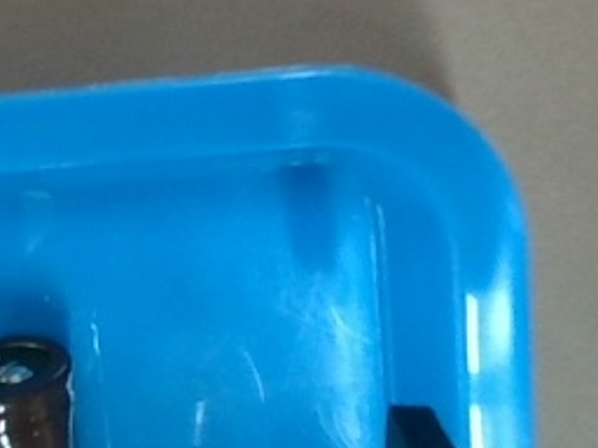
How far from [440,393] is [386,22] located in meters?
0.075

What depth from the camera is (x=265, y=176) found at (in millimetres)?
193

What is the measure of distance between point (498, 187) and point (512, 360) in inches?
1.29

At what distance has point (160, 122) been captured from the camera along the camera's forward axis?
0.517ft

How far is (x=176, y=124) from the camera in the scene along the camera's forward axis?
0.158m

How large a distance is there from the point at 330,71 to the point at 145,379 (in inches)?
3.48

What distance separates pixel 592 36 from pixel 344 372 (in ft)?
0.292

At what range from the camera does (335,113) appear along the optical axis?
15.9 centimetres

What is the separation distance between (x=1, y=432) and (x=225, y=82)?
8.3 cm

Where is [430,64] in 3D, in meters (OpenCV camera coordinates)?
(0.027, -0.034, 0.191)

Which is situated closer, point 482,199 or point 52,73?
point 482,199

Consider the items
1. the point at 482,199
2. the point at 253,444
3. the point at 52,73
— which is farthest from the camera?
the point at 253,444

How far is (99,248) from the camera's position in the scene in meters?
0.196

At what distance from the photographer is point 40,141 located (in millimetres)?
157

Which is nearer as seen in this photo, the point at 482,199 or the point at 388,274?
the point at 482,199

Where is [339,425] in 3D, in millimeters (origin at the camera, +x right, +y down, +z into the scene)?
(8, 45, 213)

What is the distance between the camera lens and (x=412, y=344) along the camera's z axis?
195 mm

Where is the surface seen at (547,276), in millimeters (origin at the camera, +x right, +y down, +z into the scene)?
(53, 11, 207)

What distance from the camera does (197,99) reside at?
0.157m

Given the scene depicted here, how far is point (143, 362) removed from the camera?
0.206 metres

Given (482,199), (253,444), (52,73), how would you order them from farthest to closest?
(253,444) > (52,73) > (482,199)

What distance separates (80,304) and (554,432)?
0.110m
